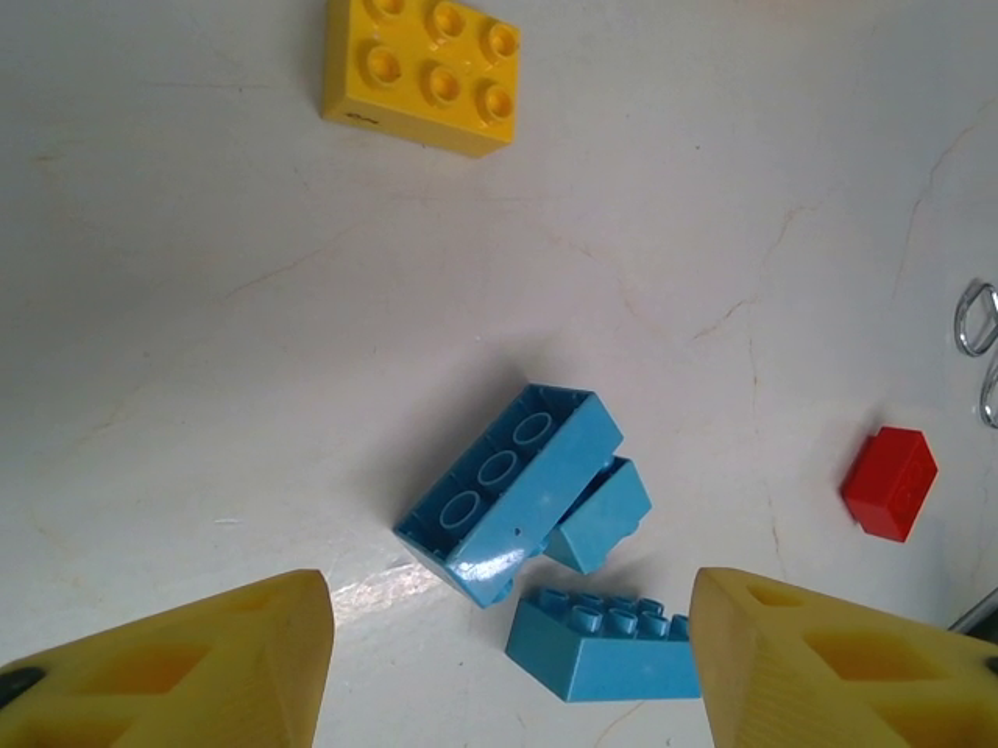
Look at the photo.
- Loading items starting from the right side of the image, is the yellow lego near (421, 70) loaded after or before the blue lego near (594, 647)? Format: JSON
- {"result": "after"}
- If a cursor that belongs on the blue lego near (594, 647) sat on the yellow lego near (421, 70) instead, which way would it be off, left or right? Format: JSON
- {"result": "left"}
